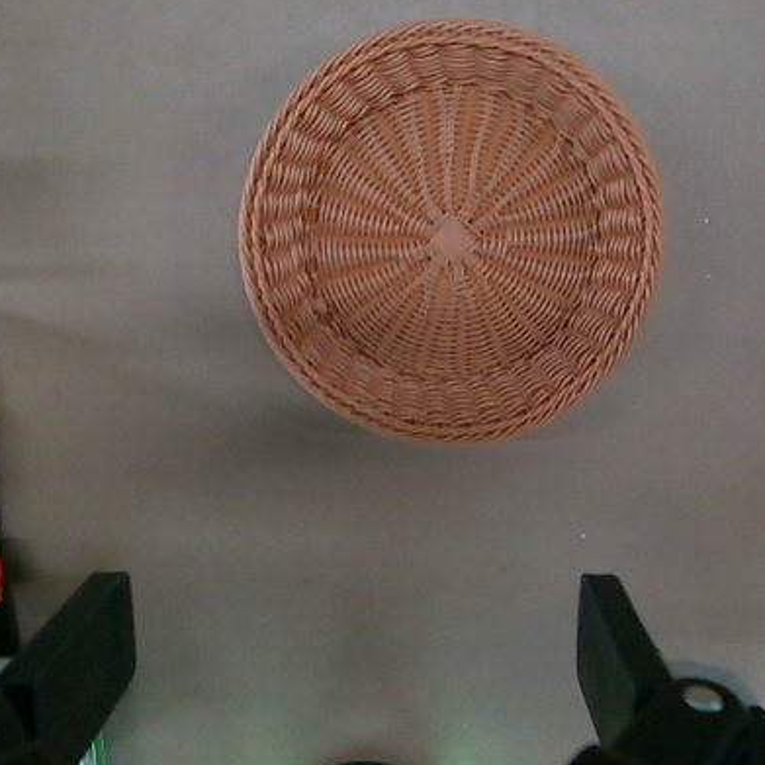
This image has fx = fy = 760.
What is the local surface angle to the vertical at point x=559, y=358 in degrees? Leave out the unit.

34

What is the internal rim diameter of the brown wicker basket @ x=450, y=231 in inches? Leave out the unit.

10.8

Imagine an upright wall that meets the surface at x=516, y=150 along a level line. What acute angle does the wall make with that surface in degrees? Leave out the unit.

89

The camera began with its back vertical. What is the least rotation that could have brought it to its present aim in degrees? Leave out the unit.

72

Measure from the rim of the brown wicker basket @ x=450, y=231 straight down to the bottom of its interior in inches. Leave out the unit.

1.8

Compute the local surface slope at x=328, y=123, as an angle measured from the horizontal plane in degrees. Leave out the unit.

49

